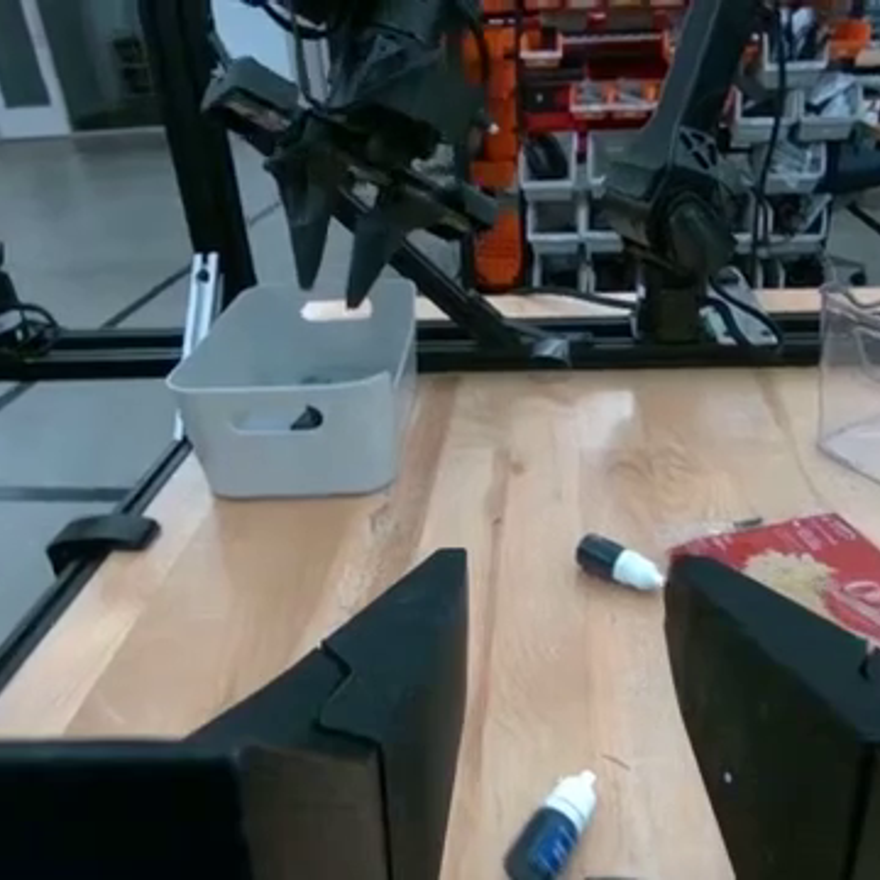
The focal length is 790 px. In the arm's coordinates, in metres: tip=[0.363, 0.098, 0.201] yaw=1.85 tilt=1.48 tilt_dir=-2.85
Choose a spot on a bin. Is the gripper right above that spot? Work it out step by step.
Bin: at (297, 404)
Spot straight below the gripper: below the picture
Error right in the picture ≈ -0.136 m
Error up in the picture ≈ 0.343 m
Picture right, in the arm's axes = (cos(yaw), sin(yaw)) = (cos(1.85), sin(1.85)) = (-0.276, 0.961)
Picture up, in the arm's axes = (-sin(yaw), cos(yaw)) = (-0.961, -0.276)
Move = error right × picture right + error up × picture up = -0.136 × (-0.276, 0.961) + 0.343 × (-0.961, -0.276) = (-0.292, -0.225) m
New position = tip + move = (0.363, 0.098) + (-0.292, -0.225) = (0.071, -0.127) m
Distance to move = √((-0.292)² + (-0.225)²) = 0.369 m
Lined up (within 0.02 m)? 0.369 ≥ 0.02, so no
